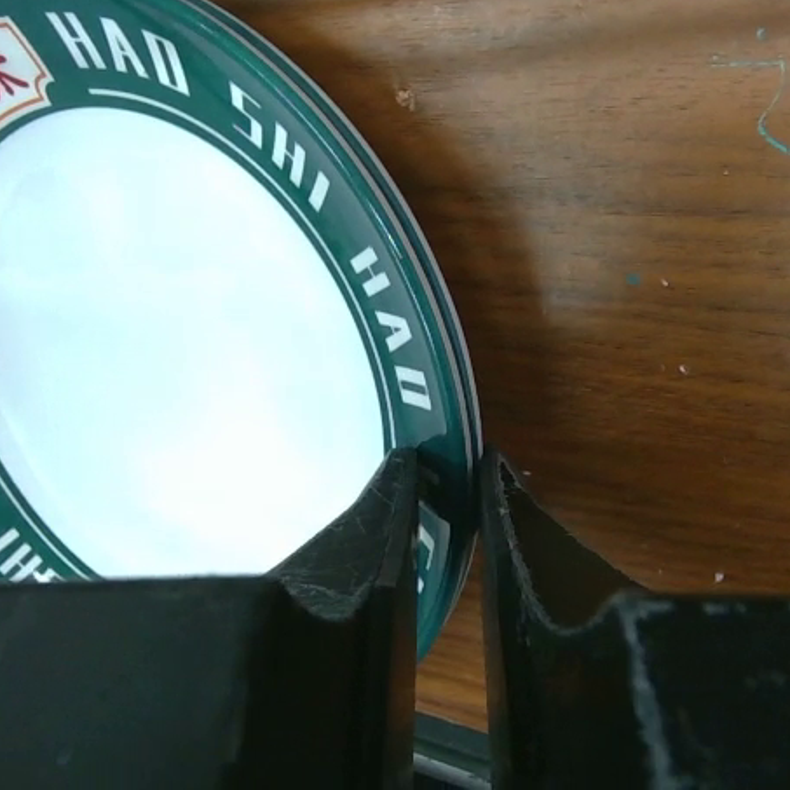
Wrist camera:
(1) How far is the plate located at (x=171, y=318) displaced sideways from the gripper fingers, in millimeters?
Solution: Looks like 73 millimeters left.
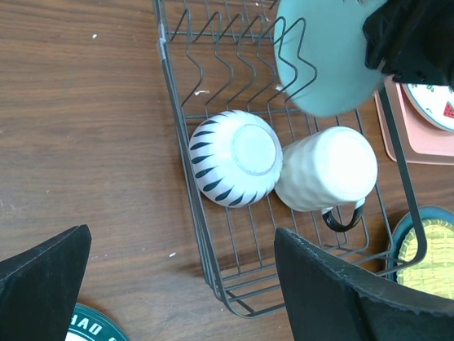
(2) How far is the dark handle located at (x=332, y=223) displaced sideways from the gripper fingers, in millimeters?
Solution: Looks like 174 millimeters right.
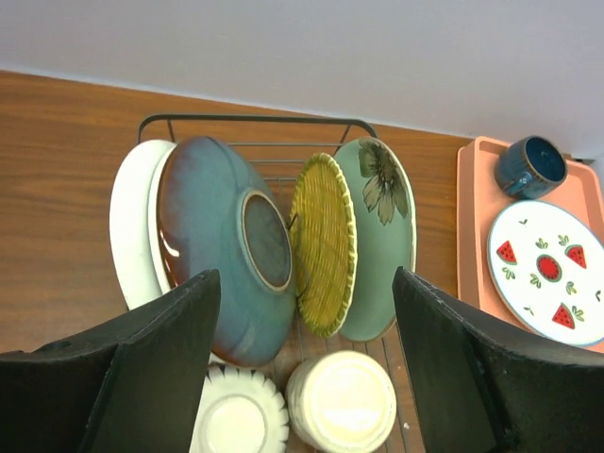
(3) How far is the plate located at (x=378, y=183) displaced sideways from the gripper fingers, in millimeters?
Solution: Looks like 66 millimeters right.
